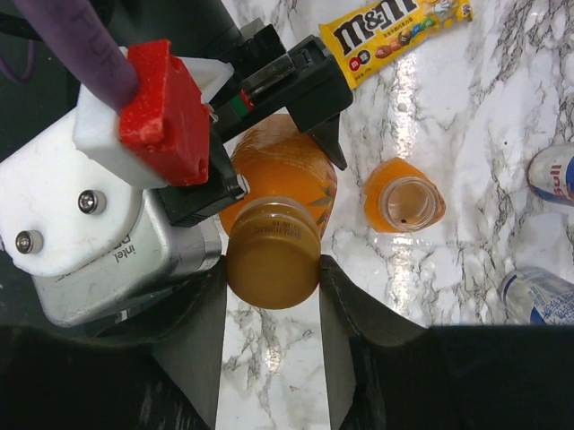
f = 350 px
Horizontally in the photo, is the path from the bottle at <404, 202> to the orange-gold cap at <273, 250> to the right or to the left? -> Left.
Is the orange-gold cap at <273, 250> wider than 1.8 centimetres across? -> Yes.
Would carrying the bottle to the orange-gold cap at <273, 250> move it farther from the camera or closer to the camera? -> Closer.
